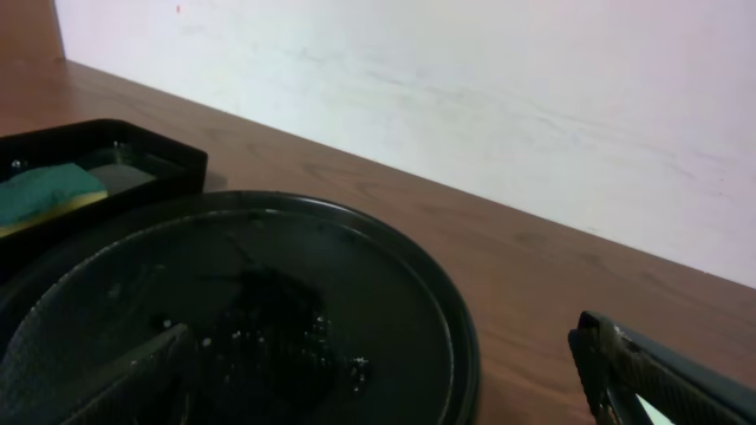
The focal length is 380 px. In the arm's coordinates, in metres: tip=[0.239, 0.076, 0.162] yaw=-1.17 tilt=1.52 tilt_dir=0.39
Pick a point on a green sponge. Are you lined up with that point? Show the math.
Green sponge: pixel (49, 190)
Where the gripper would land if lowered vertically: below the image
Gap right in the image: about -0.295 m
Gap up in the image: about 0.263 m
Image right, in the arm's axes = (cos(yaw), sin(yaw)) = (cos(-1.17), sin(-1.17)) = (0.390, -0.921)
Image up, in the arm's axes = (-sin(yaw), cos(yaw)) = (0.921, 0.390)
Move = gap right * image right + gap up * image up = -0.295 * (0.390, -0.921) + 0.263 * (0.921, 0.390) = (0.127, 0.374) m
New position = tip + move = (0.239, 0.076) + (0.127, 0.374) = (0.366, 0.450) m
Distance to move = sqrt(0.127^2 + 0.374^2) = 0.395 m
Lined up (within 0.02 m)? 0.395 >= 0.02, so no
